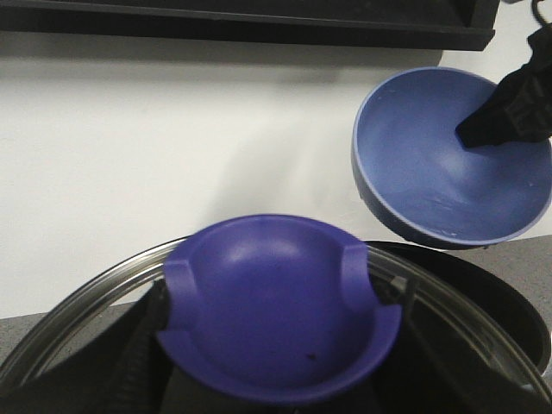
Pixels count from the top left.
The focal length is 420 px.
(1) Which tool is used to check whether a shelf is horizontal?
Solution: A spirit level
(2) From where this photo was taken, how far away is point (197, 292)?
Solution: around 11 cm
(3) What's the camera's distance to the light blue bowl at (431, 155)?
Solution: around 35 cm
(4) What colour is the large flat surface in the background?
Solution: The large background surface is white.
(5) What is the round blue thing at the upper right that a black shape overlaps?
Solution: Looks like a bowl
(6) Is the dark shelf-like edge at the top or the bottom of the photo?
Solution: At the top
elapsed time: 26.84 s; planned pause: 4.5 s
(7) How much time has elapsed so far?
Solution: The elapsed time is 26.84 s.
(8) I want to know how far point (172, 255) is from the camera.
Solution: around 11 cm
